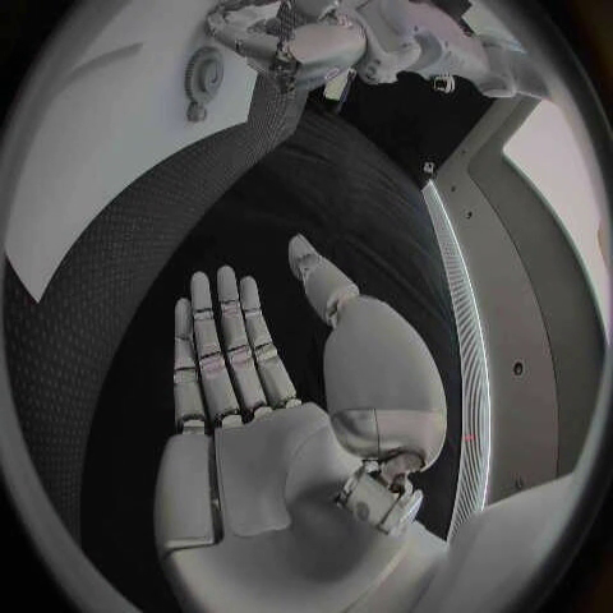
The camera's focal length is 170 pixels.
From where the picture was taken, pixel (187, 180) is about 7.8 in away.
Pixel (428, 244) appears at a camera distance of 60.2 in.
In this image, the depth of pixel (370, 238) is roughly 40.9 in.
The distance between the lens and pixel (381, 216) is 47.2 in.
The estimated distance from pixel (409, 303) to pixel (381, 216) is 23.3 in.
distance from pixel (370, 238) to pixel (187, 180) is roughly 42.2 in
In the depth comparison of pixel (409, 303) and pixel (434, 272), the closer one is pixel (409, 303).
From the look of it, pixel (192, 185) is 8.5 in from the camera.
